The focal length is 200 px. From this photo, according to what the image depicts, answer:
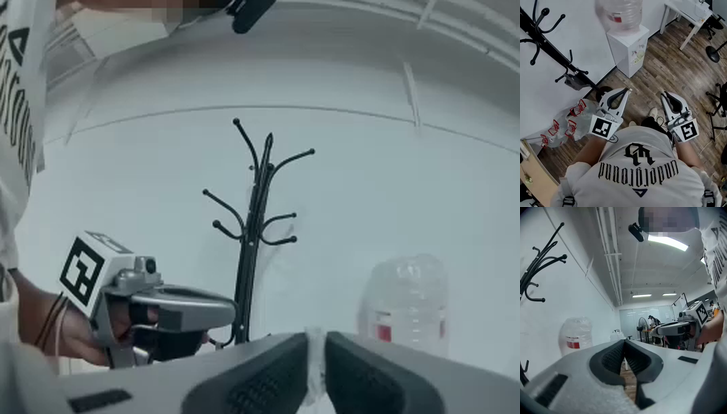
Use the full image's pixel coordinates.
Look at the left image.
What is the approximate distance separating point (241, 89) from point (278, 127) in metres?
0.417

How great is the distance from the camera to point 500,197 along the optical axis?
0.647 m

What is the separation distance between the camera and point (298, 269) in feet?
2.587

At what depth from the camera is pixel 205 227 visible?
95.7 cm

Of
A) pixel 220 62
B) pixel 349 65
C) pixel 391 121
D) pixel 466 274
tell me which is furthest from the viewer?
pixel 220 62

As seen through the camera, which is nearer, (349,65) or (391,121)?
(391,121)

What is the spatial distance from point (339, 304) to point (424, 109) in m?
1.229

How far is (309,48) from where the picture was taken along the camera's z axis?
4.295 ft

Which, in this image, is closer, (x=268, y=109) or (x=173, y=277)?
(x=173, y=277)

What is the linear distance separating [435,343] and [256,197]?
718mm

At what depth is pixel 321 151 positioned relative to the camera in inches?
37.74

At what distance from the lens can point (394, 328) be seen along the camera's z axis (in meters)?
0.438

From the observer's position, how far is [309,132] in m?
1.014

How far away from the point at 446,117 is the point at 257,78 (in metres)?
1.210

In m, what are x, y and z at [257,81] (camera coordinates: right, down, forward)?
(-0.042, -0.799, 1.239)

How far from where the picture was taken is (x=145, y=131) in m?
1.304

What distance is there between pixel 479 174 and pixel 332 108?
3.044ft

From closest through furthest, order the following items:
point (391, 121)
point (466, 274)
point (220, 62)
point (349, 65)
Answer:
point (466, 274) < point (391, 121) < point (349, 65) < point (220, 62)

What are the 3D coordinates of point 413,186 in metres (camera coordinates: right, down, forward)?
(0.713, -0.117, 0.793)

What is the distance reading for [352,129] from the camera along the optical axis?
97.4 cm

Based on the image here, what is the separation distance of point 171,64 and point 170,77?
0.222 meters

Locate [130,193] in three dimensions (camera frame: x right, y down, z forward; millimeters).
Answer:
(-743, -89, 1146)

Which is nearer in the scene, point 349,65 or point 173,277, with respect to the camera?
point 173,277
